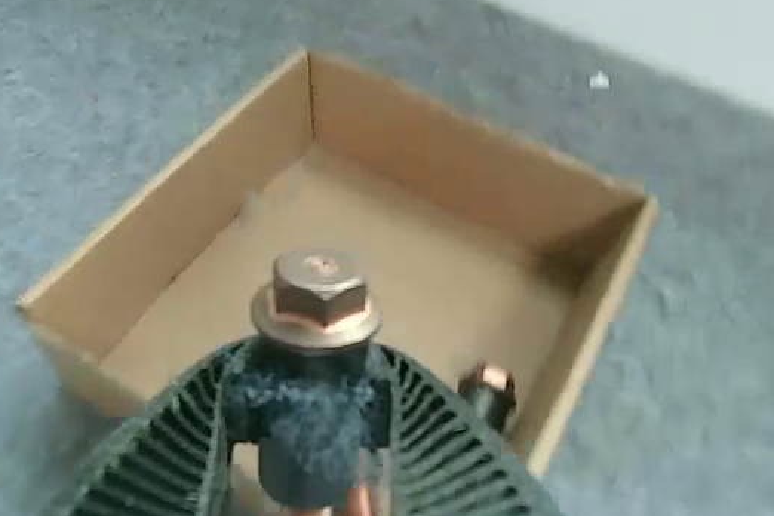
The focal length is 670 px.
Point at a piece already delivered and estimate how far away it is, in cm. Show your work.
Position in the image: (487, 384)
Edges: (471, 370), (513, 414)
Span in pixels = √((513 - 471)² + (414 - 370)²) = 61 px
Physical span ≈ 1.9 cm
Depth = focal length · physical span / span in pixels = 670 · 1.9 / 61 = 20.9 cm
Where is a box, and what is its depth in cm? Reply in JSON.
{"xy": [165, 202], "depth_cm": 23.6}
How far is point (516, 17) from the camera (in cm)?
39.7
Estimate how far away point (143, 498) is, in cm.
8.3
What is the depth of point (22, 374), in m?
0.239
